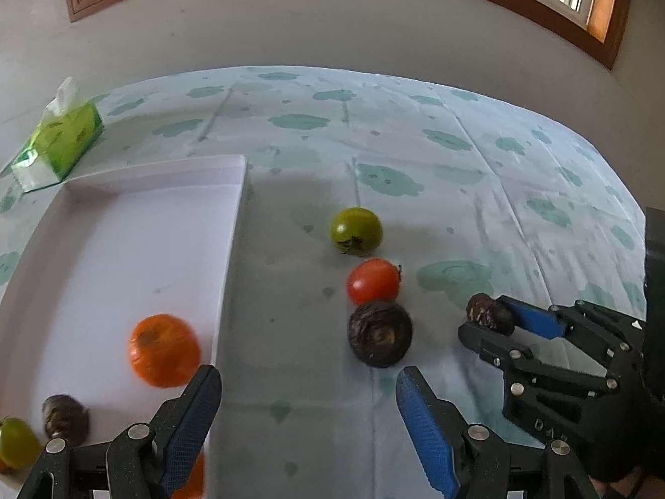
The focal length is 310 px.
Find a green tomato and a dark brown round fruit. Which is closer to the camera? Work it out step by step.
Green tomato: at (357, 232), depth ≈ 20.1 cm
Dark brown round fruit: at (379, 328), depth ≈ 16.7 cm
Depths: 16.7 < 20.1
Answer: dark brown round fruit
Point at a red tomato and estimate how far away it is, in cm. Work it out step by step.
Position in the image: (374, 280)
Opposite edges: (346, 284), (400, 277)
Apparent size = √((400 − 346)² + (284 − 277)²) = 54 px
Physical size ≈ 3.4 cm
Depth = focal length × physical size / apparent size = 310 × 3.4 / 54 = 19.5 cm
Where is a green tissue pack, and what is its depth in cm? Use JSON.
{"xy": [70, 124], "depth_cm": 28.0}
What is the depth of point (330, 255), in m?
0.224
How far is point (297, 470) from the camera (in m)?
0.147
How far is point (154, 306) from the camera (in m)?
0.195
